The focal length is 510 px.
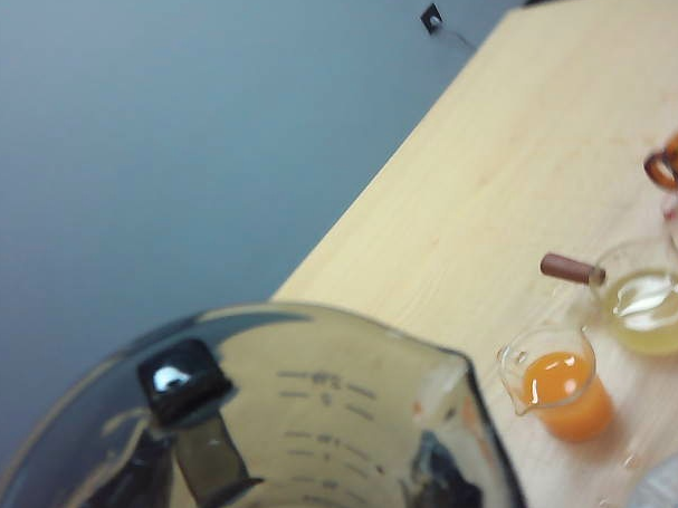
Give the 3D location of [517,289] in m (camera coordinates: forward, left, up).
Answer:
(0.457, -0.161, -0.032)

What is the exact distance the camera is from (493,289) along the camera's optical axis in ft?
1.555

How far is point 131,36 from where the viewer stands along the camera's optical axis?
1337mm

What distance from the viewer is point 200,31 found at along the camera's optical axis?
142.9cm

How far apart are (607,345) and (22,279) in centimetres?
143.8

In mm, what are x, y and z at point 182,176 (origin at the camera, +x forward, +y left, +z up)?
(1504, 462, 228)

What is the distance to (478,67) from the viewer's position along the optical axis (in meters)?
0.763

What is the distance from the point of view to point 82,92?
1310 mm

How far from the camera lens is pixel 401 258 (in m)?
0.582

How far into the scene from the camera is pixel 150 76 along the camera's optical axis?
138.8 cm

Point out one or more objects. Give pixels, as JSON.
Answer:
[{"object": "measuring cup", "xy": [308, 422]}]

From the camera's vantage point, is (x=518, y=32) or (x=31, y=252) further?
(x=31, y=252)

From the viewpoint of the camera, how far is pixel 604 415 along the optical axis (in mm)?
338

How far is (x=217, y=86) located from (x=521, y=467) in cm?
139.3

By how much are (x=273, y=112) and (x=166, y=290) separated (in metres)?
0.652

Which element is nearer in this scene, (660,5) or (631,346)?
(631,346)

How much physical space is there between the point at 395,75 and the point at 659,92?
4.685ft

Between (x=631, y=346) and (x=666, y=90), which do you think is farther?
(x=666, y=90)
